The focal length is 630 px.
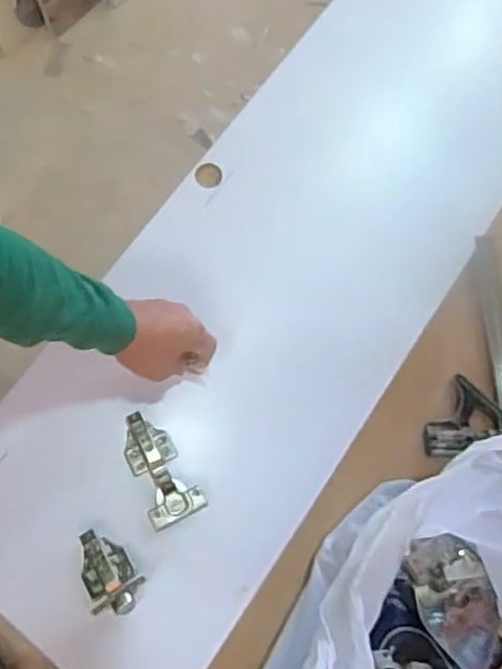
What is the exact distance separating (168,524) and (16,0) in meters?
1.280

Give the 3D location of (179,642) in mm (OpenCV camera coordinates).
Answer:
(-79, 304, 665)

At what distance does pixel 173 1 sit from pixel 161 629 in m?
1.472

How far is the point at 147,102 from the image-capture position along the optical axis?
145.5 centimetres

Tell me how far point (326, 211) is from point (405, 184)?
0.103 meters

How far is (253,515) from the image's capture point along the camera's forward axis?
0.710 meters

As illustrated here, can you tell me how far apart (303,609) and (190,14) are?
1.411 m

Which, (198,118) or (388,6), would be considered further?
(198,118)

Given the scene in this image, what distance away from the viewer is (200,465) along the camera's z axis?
0.717 metres

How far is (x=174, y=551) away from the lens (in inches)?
27.16

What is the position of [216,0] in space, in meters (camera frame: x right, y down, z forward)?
(-0.094, -0.874, 1.571)

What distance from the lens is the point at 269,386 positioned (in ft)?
2.470

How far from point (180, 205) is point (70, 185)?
75.1 cm

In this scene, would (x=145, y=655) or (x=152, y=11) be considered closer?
(x=145, y=655)

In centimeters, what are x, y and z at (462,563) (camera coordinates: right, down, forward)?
(20.5, 22.8, 73.1)

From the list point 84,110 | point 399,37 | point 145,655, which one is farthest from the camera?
point 84,110

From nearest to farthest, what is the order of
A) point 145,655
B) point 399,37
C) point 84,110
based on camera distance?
1. point 145,655
2. point 399,37
3. point 84,110

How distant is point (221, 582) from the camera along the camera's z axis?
0.690 meters

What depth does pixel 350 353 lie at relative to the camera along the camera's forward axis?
2.533 ft

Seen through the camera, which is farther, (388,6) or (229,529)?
(388,6)

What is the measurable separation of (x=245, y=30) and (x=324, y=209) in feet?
3.222

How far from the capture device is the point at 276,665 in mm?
665

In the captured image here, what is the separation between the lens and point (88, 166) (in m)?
1.433
